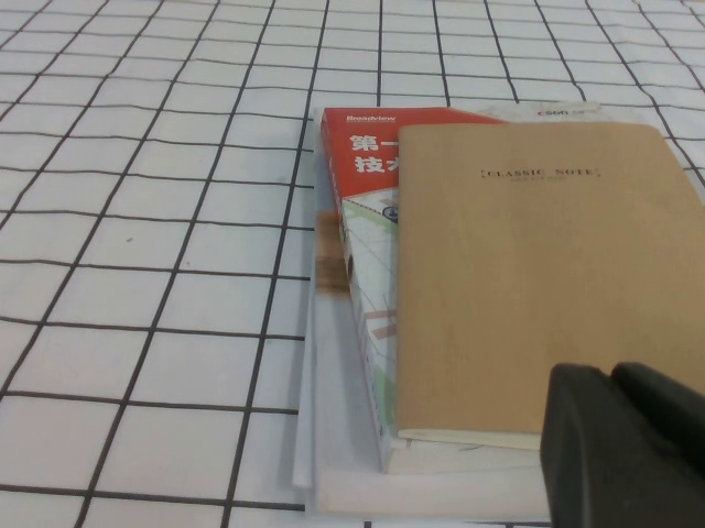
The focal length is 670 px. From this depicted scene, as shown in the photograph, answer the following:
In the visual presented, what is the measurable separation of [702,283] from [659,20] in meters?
0.420

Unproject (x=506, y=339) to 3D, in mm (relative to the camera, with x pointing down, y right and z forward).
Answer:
(25, 59, 248)

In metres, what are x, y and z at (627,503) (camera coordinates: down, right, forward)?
(0.026, 0.031, 0.075)

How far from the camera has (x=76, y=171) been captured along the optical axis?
0.385 m

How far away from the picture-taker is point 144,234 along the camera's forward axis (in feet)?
1.123

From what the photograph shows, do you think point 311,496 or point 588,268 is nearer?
point 311,496

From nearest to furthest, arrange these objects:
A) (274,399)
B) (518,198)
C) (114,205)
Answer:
(274,399) < (518,198) < (114,205)

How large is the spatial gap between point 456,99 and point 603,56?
15.0 cm

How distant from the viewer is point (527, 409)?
22.4 cm

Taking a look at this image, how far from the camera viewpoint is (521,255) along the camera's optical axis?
0.285m

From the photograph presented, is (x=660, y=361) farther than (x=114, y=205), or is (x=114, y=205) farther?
(x=114, y=205)

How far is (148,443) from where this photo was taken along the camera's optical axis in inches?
9.80

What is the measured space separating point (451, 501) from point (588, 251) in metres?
0.126

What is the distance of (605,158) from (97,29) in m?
0.410

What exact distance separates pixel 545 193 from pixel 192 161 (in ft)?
0.666

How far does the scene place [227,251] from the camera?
1.096ft

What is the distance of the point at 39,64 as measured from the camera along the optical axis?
489 millimetres

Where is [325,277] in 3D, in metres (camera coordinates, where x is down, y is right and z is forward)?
(0.002, -0.009, 0.303)

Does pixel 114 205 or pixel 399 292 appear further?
pixel 114 205

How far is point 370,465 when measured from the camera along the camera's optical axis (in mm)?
232

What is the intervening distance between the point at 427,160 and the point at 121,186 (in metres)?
0.170

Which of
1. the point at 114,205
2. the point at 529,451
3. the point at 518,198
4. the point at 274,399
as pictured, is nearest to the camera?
the point at 529,451

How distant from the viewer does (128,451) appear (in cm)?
24.6
